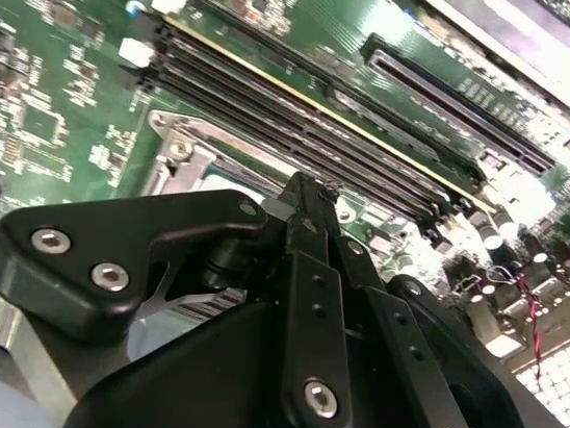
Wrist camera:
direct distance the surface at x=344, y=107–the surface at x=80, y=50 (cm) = 10
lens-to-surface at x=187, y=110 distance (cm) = 17
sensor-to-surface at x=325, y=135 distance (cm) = 17
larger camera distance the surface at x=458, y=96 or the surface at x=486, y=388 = surface at x=458, y=96
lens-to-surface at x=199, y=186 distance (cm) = 18
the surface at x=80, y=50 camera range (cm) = 16
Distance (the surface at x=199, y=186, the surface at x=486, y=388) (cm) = 13
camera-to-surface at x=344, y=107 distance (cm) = 14
